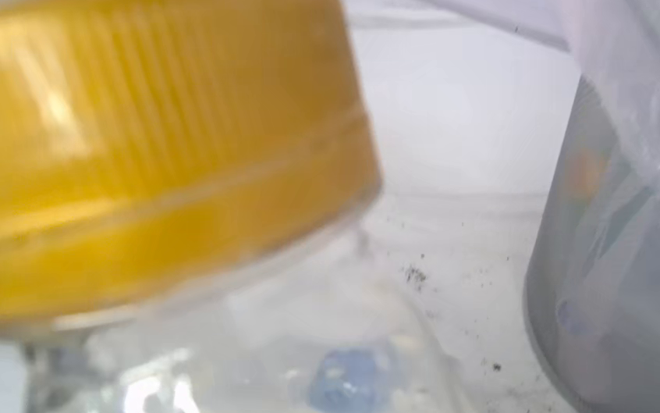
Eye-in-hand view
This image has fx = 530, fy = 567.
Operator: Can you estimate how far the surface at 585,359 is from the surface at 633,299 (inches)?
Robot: Around 3.5 in, point to point.
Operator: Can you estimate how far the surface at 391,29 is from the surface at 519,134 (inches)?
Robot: Around 8.0 in, point to point.
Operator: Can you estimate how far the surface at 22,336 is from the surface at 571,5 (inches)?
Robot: Around 9.5 in, point to point.
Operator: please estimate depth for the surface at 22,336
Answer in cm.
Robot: Roughly 7.0 cm.
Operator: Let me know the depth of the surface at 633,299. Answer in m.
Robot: Close to 0.254 m.
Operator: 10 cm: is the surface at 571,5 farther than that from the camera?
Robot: yep
